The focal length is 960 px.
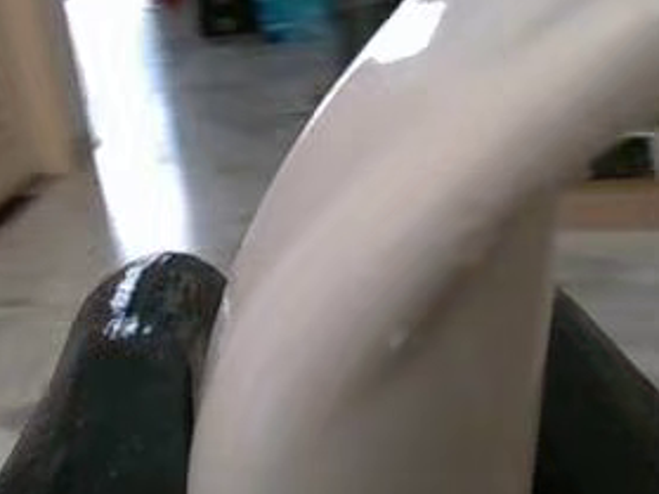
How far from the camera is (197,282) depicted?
79mm

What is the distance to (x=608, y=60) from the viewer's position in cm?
6.3

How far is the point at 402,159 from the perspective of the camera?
6.7 centimetres

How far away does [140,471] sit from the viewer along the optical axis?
0.060 m

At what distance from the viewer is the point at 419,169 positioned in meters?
0.066

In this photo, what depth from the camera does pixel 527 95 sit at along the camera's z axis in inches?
2.50
